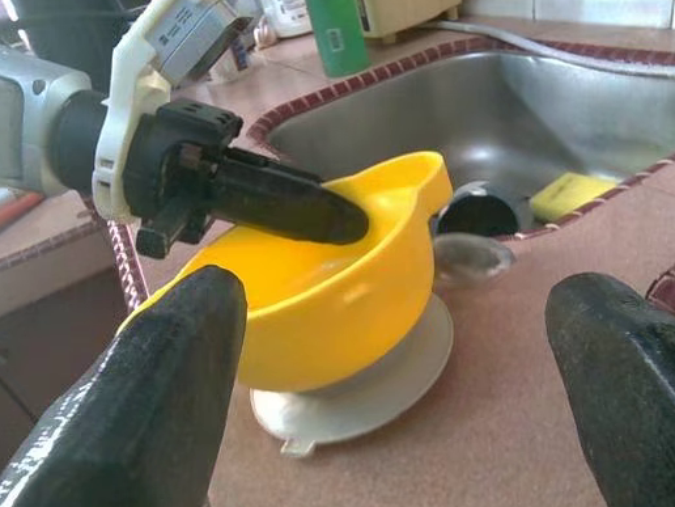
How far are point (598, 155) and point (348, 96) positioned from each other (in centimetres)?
29.4

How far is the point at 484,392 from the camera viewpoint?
0.682 feet

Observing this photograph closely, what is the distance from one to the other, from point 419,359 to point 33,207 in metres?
0.87

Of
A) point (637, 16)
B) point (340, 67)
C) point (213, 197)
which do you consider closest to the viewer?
point (213, 197)

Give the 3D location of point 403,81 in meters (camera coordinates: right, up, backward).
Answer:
(0.083, 0.216, -0.658)

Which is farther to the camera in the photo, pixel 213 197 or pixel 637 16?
pixel 637 16

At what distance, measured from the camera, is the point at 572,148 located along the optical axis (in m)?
0.58

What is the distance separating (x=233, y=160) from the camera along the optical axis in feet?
0.80

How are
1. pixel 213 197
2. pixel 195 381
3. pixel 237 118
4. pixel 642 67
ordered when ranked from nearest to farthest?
1. pixel 195 381
2. pixel 213 197
3. pixel 237 118
4. pixel 642 67

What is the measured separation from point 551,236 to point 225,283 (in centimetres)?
23.2

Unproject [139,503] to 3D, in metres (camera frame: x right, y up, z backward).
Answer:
(-0.022, -0.028, -0.059)

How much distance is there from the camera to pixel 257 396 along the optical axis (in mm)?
238

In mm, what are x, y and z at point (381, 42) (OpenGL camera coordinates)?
(61, 294, -733)

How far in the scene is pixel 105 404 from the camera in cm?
6.1

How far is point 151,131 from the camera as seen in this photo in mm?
228

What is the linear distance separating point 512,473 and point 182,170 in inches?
6.98

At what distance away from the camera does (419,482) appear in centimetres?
18.3

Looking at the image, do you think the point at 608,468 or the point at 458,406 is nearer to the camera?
the point at 608,468

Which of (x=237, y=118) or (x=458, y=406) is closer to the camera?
(x=458, y=406)

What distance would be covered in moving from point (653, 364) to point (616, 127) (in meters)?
0.53

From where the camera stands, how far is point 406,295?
0.19 meters

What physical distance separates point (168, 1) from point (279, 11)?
776 mm

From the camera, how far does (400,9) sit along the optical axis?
696mm
